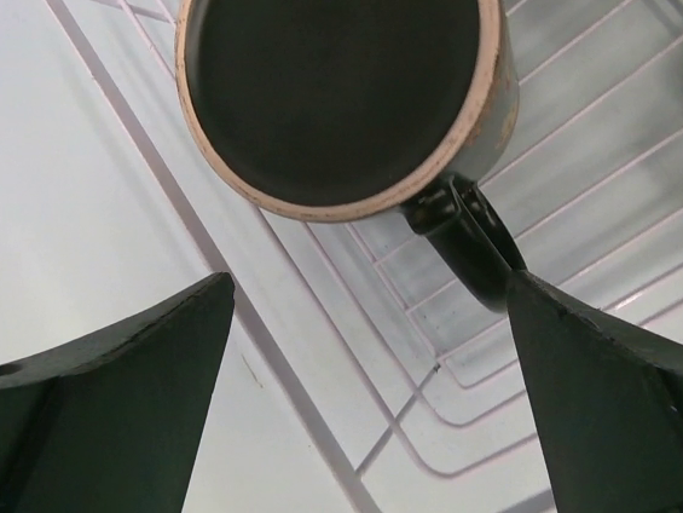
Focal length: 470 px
1. gripper needs to avoid the dish rack at (624, 179) — move left or right?
left
2. To bring the mug at (347, 80) to the dish rack at (624, 179), is the motion to the right or to the left in the image?
right
3. Take the mug at (347, 80) as the reference point: in the frame, is the dish rack at (624, 179) up or down from it?
down
4. Is the mug at (347, 80) supposed to come closer to the camera or go farther from the camera to get to the dish rack at (624, 179)?
farther
